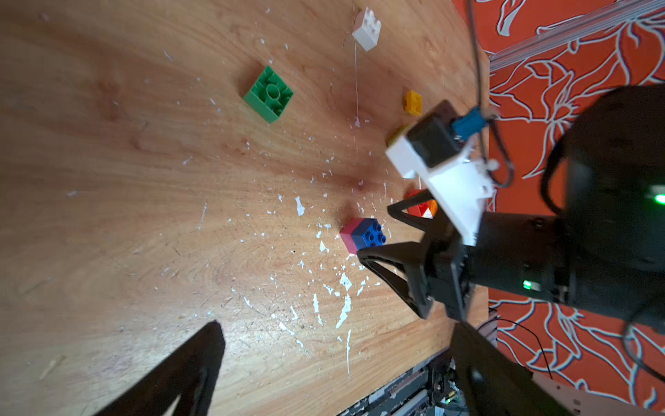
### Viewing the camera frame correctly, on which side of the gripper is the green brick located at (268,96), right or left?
Left

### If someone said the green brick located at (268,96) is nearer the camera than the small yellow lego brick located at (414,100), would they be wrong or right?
Right

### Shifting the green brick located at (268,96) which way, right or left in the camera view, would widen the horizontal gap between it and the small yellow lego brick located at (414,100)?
Left

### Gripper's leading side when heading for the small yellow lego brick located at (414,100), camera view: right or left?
Right

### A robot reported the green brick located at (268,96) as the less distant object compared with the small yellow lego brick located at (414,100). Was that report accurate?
Yes

